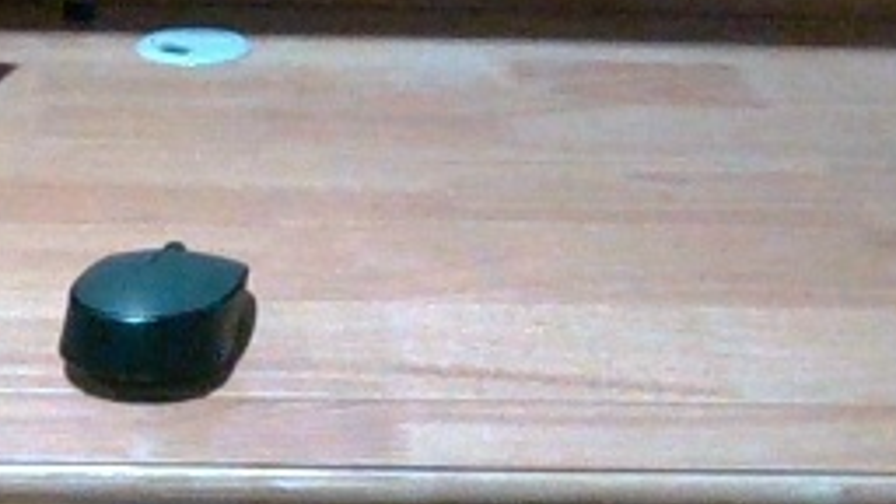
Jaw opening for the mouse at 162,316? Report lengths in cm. Roughly 6.4cm.
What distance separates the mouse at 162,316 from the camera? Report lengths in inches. It's 17.8in away.
